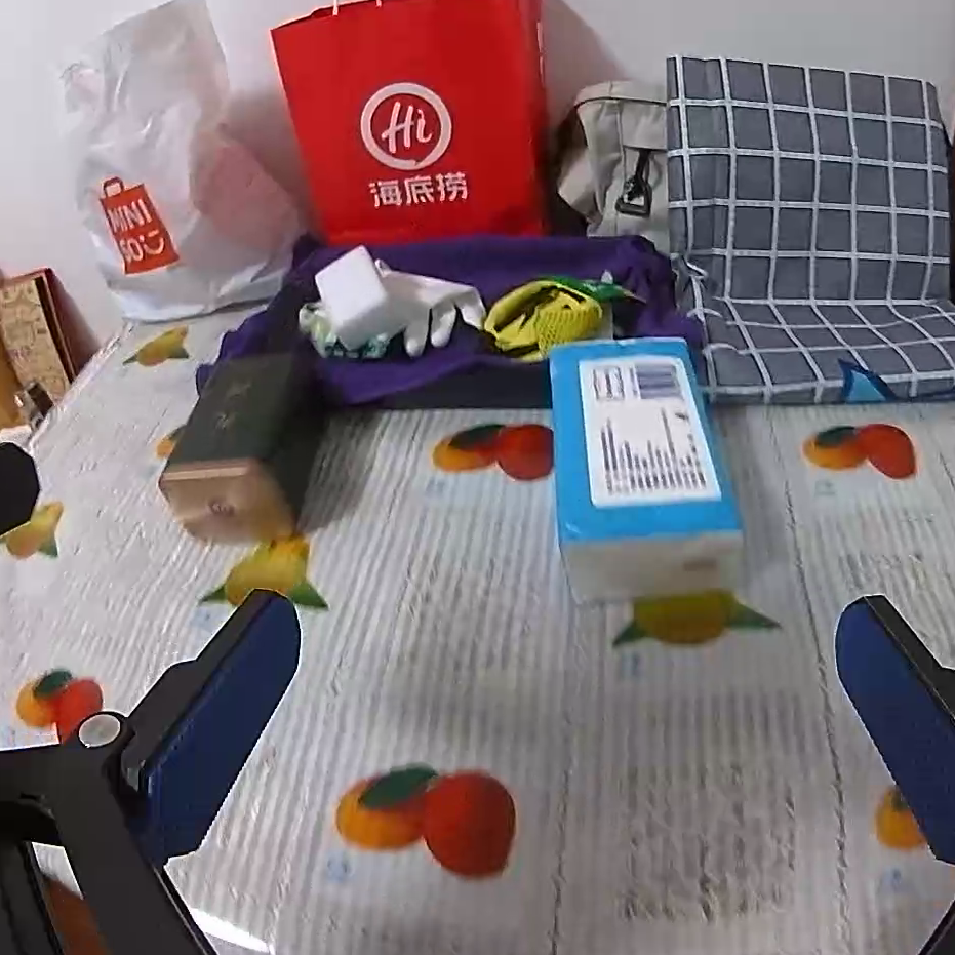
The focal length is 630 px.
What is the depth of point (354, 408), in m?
0.453
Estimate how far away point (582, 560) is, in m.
0.301
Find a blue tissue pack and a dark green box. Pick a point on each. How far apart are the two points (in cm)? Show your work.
Blue tissue pack: pixel (639, 458), depth ≈ 33.0 cm
Dark green box: pixel (244, 437), depth ≈ 34.9 cm
Offset across the image ≈ 23.4 cm
Depth offset = 34.9 - 33.0 = 1.9 cm
Straight-line distance = sqrt(offset across the image^2 + depth offset^2) = sqrt(23.4^2 + 1.9^2) = 23.5 cm
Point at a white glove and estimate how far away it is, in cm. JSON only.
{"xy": [444, 314], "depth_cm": 51.9}
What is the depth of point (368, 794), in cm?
25.0
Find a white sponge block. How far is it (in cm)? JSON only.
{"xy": [352, 293], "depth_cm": 46.8}
